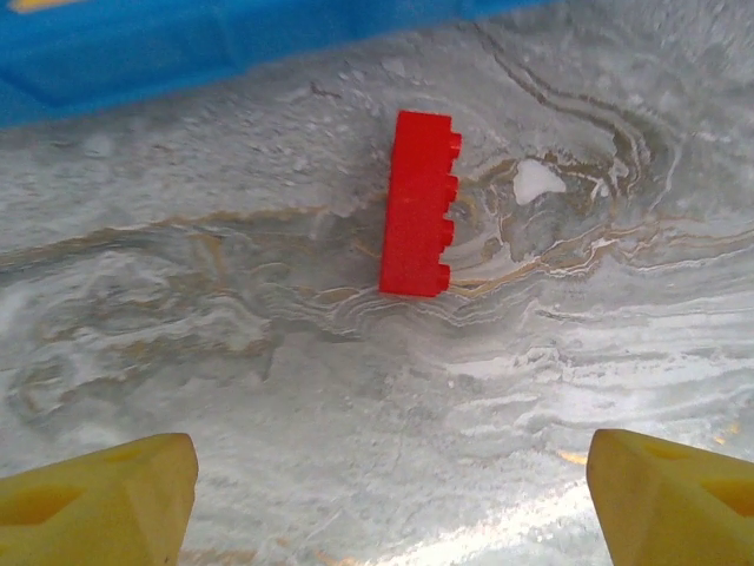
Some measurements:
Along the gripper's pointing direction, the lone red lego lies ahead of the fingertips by 8 centimetres.
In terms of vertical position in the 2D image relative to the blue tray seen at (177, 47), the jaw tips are further down.
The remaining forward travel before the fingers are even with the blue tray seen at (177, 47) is 9 centimetres.
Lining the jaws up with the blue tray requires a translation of 7 centimetres to the left and 8 centimetres up.
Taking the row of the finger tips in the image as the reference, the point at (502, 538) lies below it.
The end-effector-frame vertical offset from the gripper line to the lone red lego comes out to 3 centimetres up.
